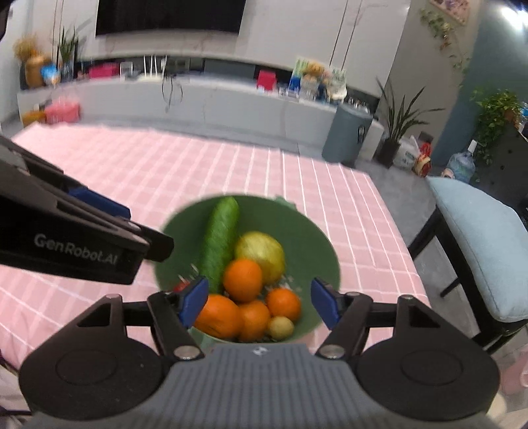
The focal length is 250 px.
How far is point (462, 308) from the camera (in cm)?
84.4
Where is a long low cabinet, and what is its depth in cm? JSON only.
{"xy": [198, 99], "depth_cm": 153.4}
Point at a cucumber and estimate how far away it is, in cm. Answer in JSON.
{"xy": [220, 240], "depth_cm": 27.4}
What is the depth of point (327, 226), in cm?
43.4
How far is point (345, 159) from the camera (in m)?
1.550
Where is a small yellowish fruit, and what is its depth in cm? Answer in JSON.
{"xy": [280, 327], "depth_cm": 23.3}
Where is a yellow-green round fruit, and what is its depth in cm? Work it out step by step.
Position in the image: (262, 250)
Endpoints: (241, 236), (283, 274)
Apparent span = sqrt((283 - 241)**2 + (274 - 236)**2) = 57 px
Real span ~ 6.7 cm
Depth = focal length * real span / apparent span = 250 * 6.7 / 57 = 29.4 cm
